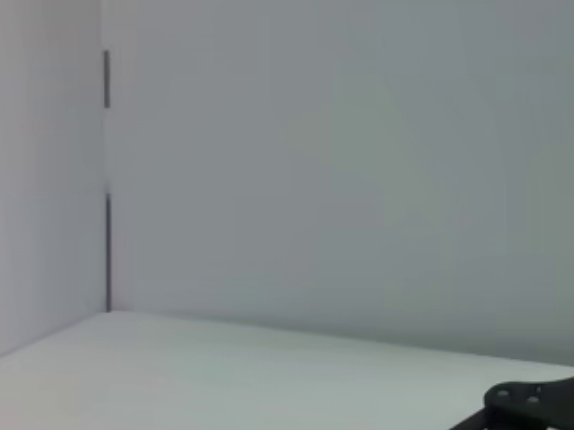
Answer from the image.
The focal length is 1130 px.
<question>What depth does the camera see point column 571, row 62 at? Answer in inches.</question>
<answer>32.7 in</answer>
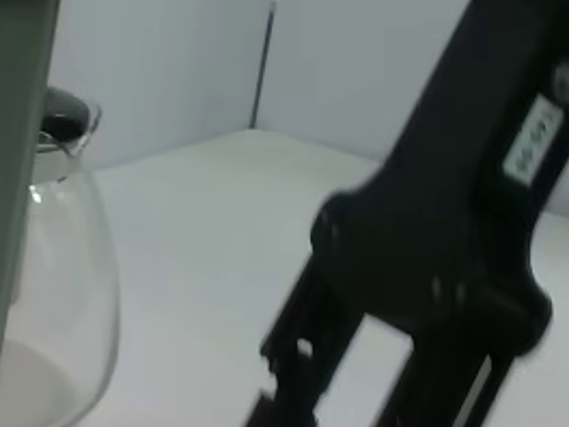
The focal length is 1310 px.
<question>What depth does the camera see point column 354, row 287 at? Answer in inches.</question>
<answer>14.6 in</answer>
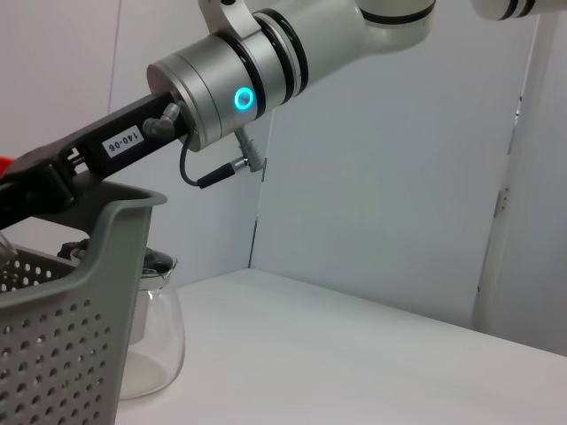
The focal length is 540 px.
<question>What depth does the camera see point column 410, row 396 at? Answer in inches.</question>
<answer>22.6 in</answer>
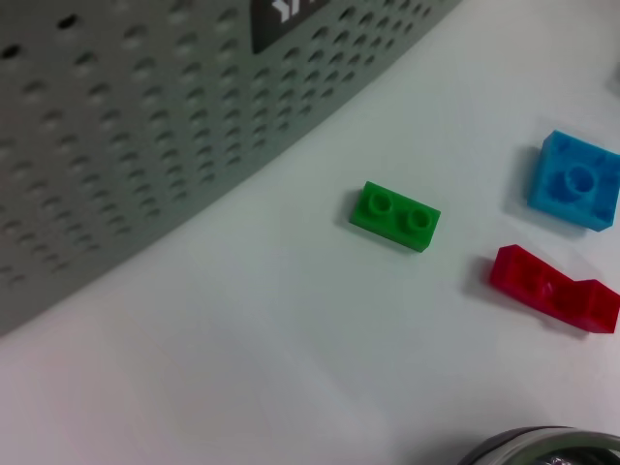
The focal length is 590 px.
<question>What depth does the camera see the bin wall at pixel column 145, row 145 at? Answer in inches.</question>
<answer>5.7 in</answer>
